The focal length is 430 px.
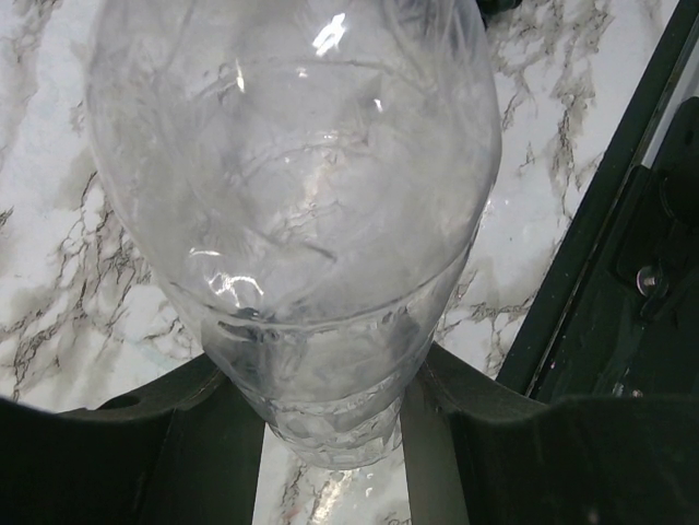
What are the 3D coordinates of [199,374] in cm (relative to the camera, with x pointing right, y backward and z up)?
(-3.2, -9.0, -2.2)

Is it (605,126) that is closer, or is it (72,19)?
(72,19)

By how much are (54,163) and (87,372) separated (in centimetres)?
15.5

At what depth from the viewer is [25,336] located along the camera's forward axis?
0.293m

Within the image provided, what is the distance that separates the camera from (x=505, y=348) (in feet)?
1.131

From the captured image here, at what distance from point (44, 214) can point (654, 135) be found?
524 millimetres

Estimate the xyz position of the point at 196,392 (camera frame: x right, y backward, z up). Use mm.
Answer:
(-29, -80, -23)

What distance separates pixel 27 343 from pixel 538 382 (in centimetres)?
38.3

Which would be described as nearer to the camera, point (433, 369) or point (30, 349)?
point (433, 369)

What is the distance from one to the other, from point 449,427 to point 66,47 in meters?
0.401

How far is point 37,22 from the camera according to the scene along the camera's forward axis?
0.326 m

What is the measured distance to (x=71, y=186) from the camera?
0.312 metres

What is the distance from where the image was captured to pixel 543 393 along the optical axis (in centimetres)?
34.5

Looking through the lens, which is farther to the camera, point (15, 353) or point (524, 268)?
point (524, 268)

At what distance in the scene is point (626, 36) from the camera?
16.10 inches

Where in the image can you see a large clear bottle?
[295, 186]

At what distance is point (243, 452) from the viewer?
10.4 centimetres

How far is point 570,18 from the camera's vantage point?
1.319 ft
